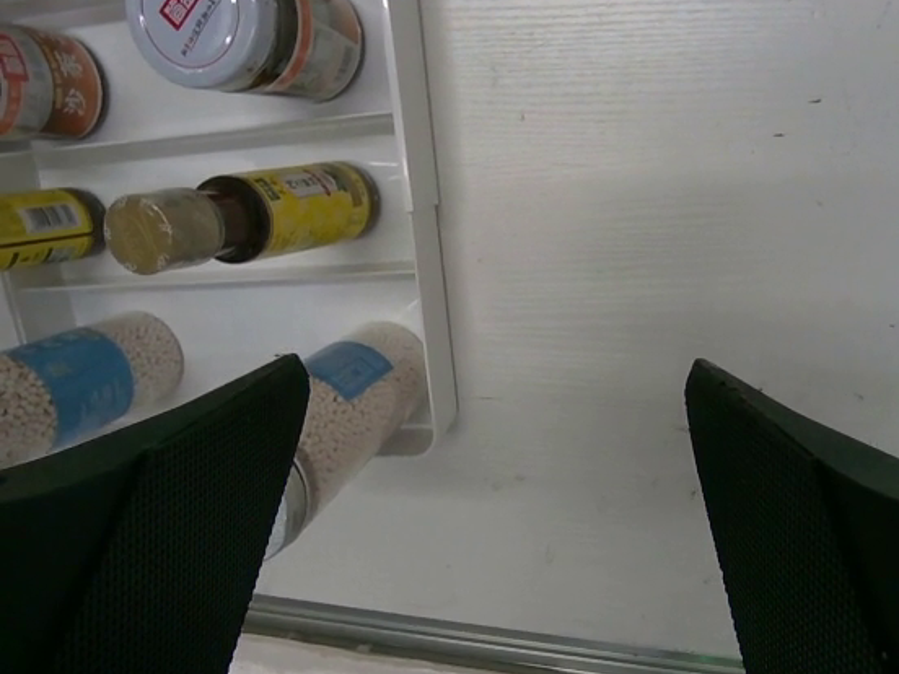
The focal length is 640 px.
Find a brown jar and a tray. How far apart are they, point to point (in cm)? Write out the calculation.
Brown jar: pixel (52, 87), depth ~ 34.2 cm
Tray: pixel (168, 135), depth ~ 37.3 cm
Offset across the image ~ 4.9 cm
Depth offset = 37.3 - 34.2 = 3.1 cm
Total distance = sqrt(offset across the image**2 + depth offset**2) = sqrt(4.9**2 + 3.1**2) = 5.8 cm
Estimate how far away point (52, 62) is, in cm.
34.2
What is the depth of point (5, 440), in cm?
29.7
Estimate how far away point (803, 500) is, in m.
0.09
